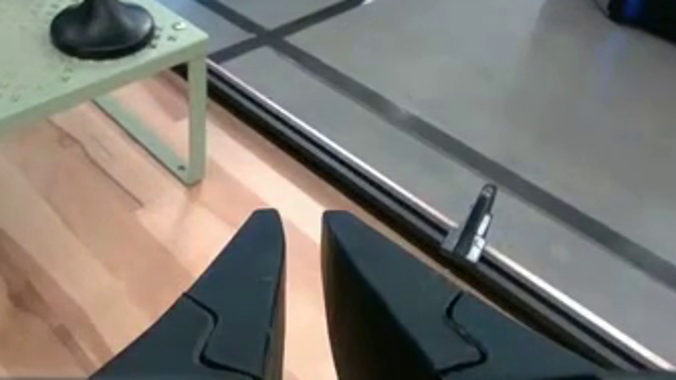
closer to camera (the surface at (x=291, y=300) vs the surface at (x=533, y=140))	The surface at (x=291, y=300).
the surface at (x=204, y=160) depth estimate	20.3 inches.
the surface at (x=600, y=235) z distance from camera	69.7 inches.
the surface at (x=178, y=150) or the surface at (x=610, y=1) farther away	The surface at (x=610, y=1).
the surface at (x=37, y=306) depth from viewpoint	16.4 inches.
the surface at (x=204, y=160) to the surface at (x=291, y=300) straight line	5.4 inches.
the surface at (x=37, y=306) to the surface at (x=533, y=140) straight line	71.0 inches.
